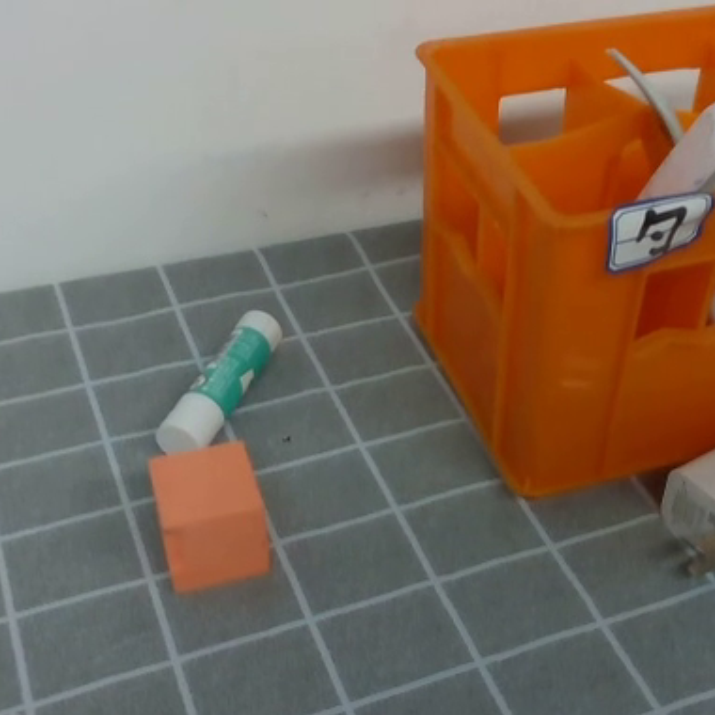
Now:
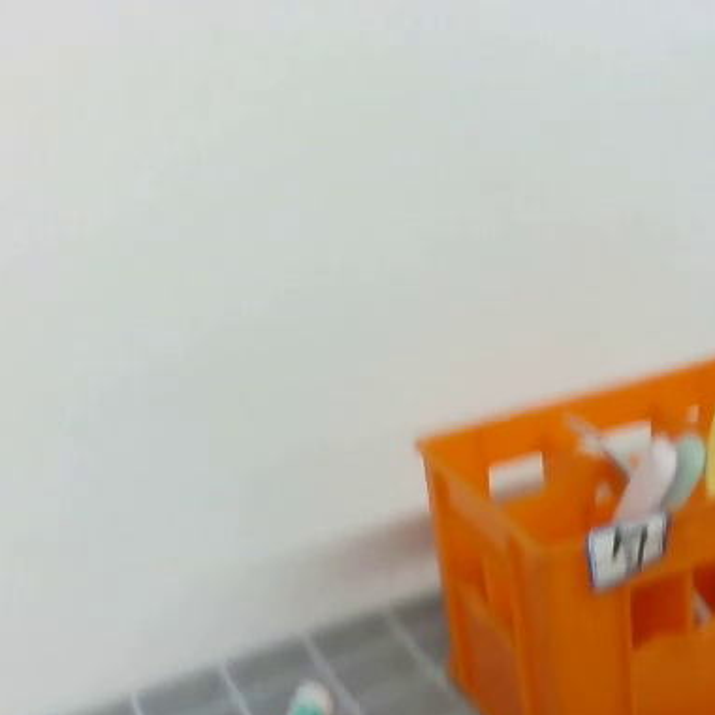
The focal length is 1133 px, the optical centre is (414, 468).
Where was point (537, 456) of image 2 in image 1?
[560, 90]
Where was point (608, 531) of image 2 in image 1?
[640, 208]
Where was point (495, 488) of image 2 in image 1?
[504, 122]
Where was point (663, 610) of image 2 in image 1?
[678, 301]
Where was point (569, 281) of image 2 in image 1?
out of view
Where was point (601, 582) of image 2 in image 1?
[617, 264]
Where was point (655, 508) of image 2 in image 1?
[700, 187]
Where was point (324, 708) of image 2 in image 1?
[271, 339]
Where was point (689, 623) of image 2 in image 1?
[703, 319]
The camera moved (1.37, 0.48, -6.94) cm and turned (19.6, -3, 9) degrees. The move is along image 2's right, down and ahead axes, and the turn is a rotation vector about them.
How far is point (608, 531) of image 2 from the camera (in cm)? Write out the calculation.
In image 1: (640, 208)
Lens distortion: small
Without the rotation = (640, 208) rotated by (-19.6, 3, -9) degrees = (684, 562)
Shift in x = 684 - 608 = 76 px
Pixels from centre = 684 - 414 = 270 px
Depth = (focal length * move right - pixels from centre * move ahead) / shift = (1133 * 1.37 - 270 * (-6.94)) / 76 = (1552.21 - (-1873.8)) / 76 = 3426.01 / 76 = 45.1 cm
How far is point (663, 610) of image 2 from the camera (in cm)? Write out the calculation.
In image 1: (678, 301)
Lens distortion: small
Without the rotation = (678, 301) rotated by (-19.6, 3, -9) degrees = (743, 646)
Shift in x = 743 - 663 = 80 px
Pixels from centre = 743 - 414 = 329 px
Depth = (focal length * move right - pixels from centre * move ahead) / shift = (1133 * 1.37 - 329 * (-6.94)) / 80 = (1552.21 - (-2283.26)) / 80 = 3835.47 / 80 = 47.9 cm
